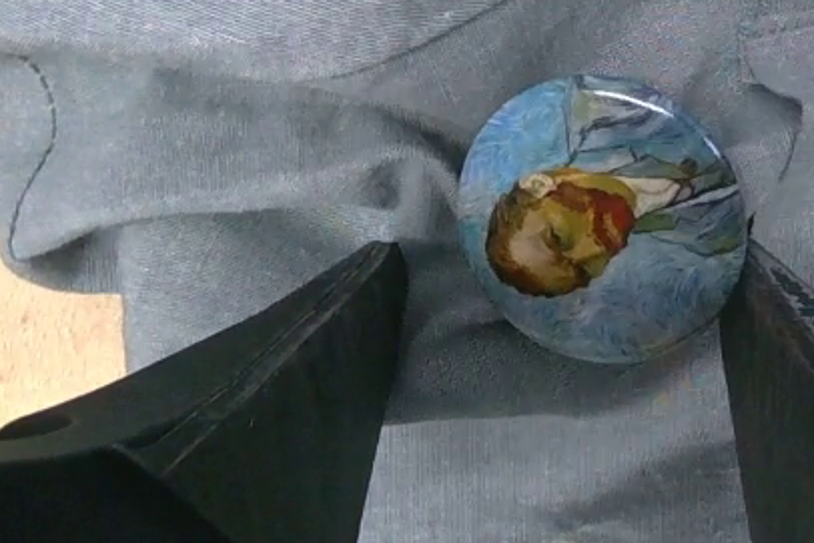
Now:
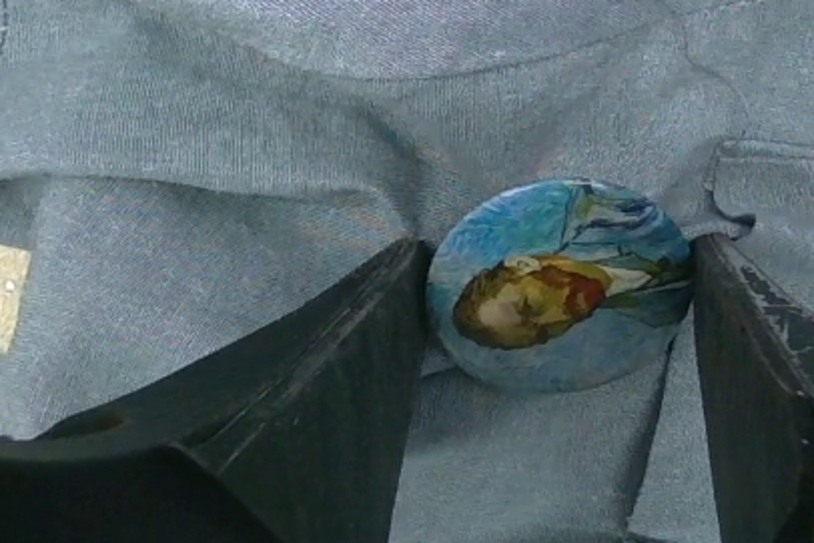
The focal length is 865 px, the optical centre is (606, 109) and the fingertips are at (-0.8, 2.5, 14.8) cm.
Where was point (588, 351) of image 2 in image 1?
[638, 295]
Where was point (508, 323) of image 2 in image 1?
[542, 261]
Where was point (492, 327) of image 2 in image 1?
[527, 268]
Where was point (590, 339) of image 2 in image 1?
[636, 278]
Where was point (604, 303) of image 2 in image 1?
[636, 227]
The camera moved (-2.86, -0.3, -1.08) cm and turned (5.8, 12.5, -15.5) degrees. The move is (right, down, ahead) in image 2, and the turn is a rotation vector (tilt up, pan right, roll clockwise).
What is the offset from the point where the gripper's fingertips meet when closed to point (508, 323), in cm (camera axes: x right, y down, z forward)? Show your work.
Same point in image 1: (542, 261)
Lens distortion: small
Without the rotation = (542, 261) rotated by (-5.8, -12.5, 15.5) degrees = (290, 311)
Disparity in x = 290 - 508 = -218 px
Pixels from centre = 290 - 606 = -316 px
Depth = (focal length * move right - pixels from centre * move ahead) / disparity = (865 * (-2.86) - (-316) * (-1.08)) / (-218) = (-2473.9 - 341.28) / (-218) = -2815.18 / (-218) = 12.9 cm
Right of the camera = (x - centre x) * depth / focal length = (508 - 606) * 12.9 / 865 = -1.5 cm
Down from the camera = (y - centre y) * depth / focal length = (323 - 109) * 12.9 / 865 = 3.2 cm
From the fingertips = (right, down, depth) - fingertips = (-1.5, 3.2, 12.9) - (-0.8, 2.5, 14.8) = (-0.7, 0.7, -1.9) cm
Between the fingers? yes
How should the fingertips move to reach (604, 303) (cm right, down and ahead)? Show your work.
Same point in image 1: (636, 227)
Lens distortion: small
Without the rotation = (636, 227) rotated by (-5.8, -12.5, 15.5) degrees = (400, 298)
Disparity in x = 400 - 604 = -204 px
Pixels from centre = 400 - 606 = -206 px
Depth = (focal length * move right - pixels from centre * move ahead) / disparity = (865 * (-2.86) - (-206) * (-1.08)) / (-204) = (-2473.9 - 222.48) / (-204) = -2696.38 / (-204) = 13.2 cm
Right of the camera = (x - centre x) * depth / focal length = (604 - 606) * 13.2 / 865 = 0.0 cm
Down from the camera = (y - centre y) * depth / focal length = (303 - 109) * 13.2 / 865 = 3.0 cm
From the fingertips = (right, down, depth) - fingertips = (0.0, 3.0, 13.2) - (-0.8, 2.5, 14.8) = (0.8, 0.5, -1.6) cm
Between the fingers? yes
